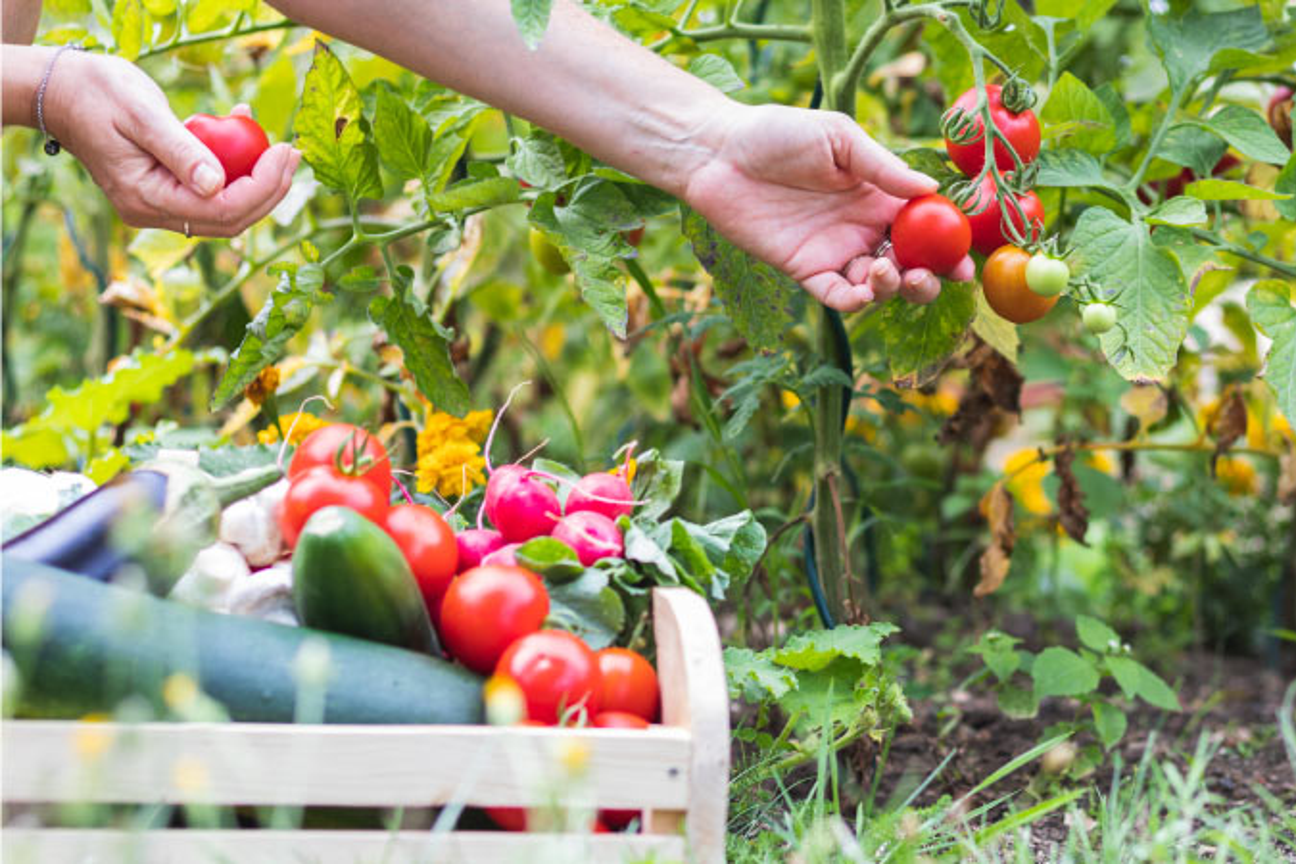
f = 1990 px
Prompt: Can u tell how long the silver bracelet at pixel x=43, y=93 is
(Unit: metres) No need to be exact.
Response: 0.06 metres

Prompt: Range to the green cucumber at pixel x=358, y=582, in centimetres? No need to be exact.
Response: 98 centimetres

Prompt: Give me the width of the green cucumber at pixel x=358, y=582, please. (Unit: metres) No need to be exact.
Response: 0.06 metres

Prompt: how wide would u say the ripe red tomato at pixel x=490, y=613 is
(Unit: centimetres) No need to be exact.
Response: 6 centimetres

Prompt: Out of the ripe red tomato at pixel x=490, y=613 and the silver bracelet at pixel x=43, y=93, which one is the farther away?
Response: the silver bracelet

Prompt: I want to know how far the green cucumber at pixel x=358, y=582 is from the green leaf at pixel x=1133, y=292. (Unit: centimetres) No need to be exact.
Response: 47 centimetres

